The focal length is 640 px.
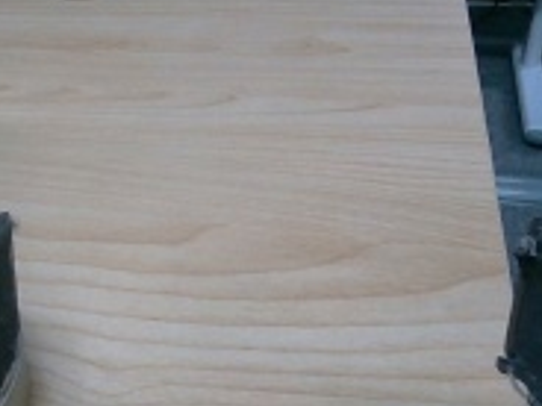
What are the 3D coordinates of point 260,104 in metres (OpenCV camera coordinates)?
(-0.005, -0.043, 0.284)

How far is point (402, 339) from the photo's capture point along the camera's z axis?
172mm

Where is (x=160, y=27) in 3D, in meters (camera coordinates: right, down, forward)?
(-0.064, -0.101, 0.366)

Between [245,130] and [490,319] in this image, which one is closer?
[490,319]

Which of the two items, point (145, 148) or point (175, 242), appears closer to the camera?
point (175, 242)

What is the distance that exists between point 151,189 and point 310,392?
10.4 cm

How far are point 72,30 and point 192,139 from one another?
15.7 centimetres

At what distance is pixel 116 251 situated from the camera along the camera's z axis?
0.20m

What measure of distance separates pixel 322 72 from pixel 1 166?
154mm

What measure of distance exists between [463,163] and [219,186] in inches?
3.53

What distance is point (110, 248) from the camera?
0.20 meters

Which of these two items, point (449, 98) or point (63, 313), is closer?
point (63, 313)

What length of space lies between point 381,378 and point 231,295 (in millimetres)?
49

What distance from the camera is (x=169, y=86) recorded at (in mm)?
302

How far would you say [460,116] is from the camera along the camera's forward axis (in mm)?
272

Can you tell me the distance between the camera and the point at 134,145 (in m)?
0.26

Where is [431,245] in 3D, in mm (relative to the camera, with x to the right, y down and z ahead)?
(49, 13, 204)

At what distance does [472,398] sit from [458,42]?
22.3cm

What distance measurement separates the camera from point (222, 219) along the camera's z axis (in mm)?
216

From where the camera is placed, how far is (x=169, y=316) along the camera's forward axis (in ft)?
0.59

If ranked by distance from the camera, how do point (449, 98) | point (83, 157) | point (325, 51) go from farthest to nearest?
point (325, 51) → point (449, 98) → point (83, 157)

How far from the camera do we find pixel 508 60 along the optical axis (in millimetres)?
1826

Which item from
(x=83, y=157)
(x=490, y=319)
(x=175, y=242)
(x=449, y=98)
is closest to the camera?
(x=490, y=319)
